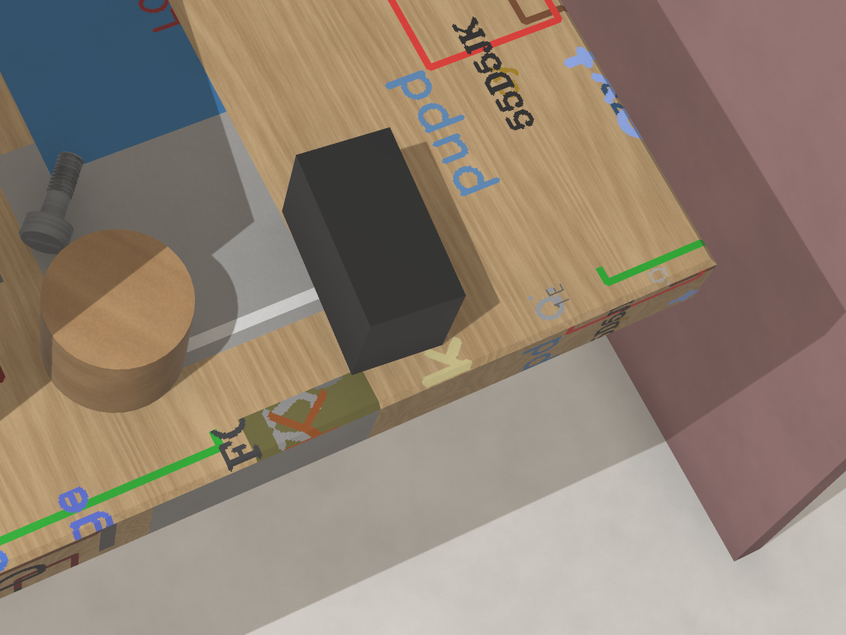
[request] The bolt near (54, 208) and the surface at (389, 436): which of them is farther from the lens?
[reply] the surface at (389, 436)
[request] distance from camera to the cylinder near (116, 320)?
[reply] 0.573m
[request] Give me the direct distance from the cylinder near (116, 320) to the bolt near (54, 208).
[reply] 0.053m
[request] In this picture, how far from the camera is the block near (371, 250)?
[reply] 0.591m
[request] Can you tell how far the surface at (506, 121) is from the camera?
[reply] 0.660m
